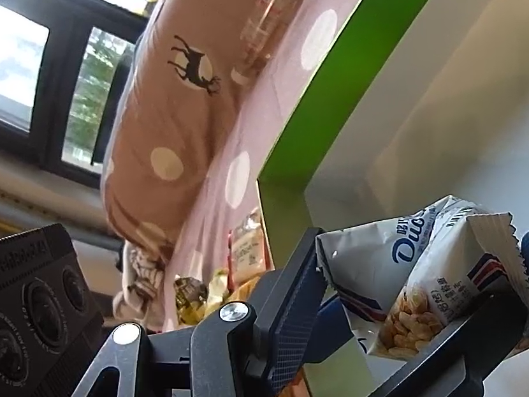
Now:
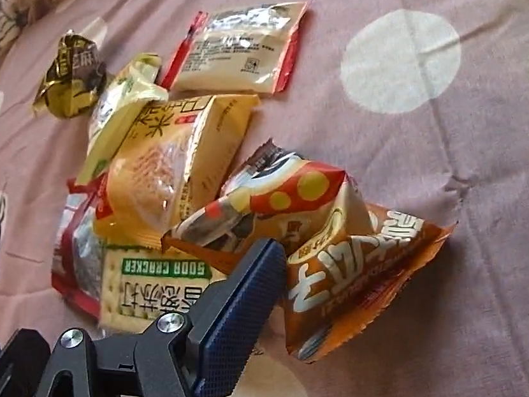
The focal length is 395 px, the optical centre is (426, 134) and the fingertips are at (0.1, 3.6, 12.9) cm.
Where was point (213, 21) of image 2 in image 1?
[235, 234]
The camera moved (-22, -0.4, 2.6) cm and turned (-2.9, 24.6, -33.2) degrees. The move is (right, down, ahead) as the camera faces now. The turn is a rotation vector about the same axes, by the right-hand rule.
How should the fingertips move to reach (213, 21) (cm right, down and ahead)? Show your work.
Same point in image 1: (235, 234)
Lens distortion: too large to triangulate
Estimated depth ≈ 23.0 cm
Right of the camera ≈ -14.3 cm
Down from the camera ≈ -7.6 cm
From the fingertips = (right, down, depth) - fingertips = (-14.3, -7.6, 23.0) - (0.1, 3.6, 12.9) = (-14.4, -11.2, 10.1) cm
Between the fingers? no
